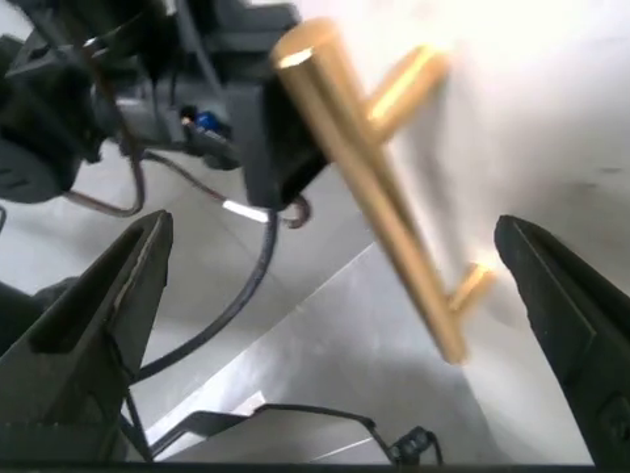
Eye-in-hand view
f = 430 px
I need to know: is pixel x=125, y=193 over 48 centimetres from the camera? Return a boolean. True
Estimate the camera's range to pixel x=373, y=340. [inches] 32.3 inches
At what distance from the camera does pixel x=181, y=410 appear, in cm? 89.4 centimetres
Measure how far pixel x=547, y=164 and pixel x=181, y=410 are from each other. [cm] 90.6 centimetres
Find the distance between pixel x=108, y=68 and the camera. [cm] 21.2 centimetres
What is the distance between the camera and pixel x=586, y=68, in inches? 4.9 inches
